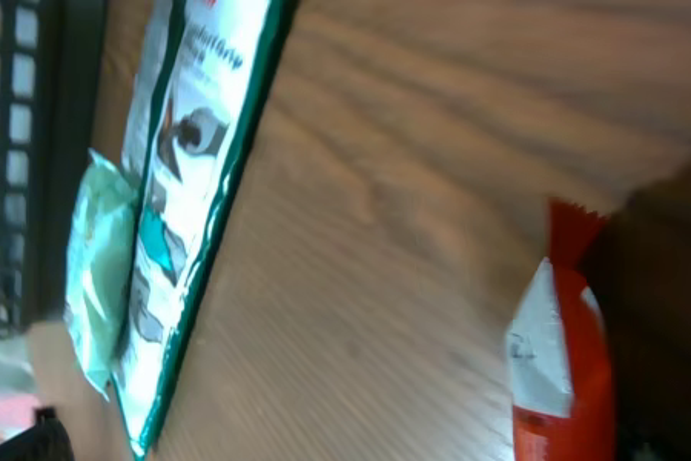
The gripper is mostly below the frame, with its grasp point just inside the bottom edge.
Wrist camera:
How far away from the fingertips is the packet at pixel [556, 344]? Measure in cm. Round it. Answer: 5 centimetres
